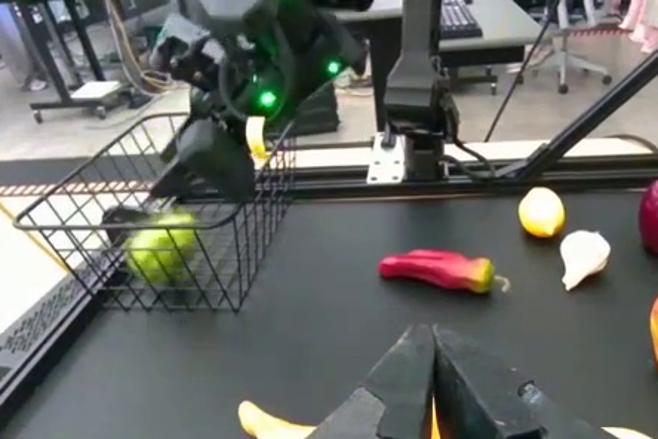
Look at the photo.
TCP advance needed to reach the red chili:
374 mm
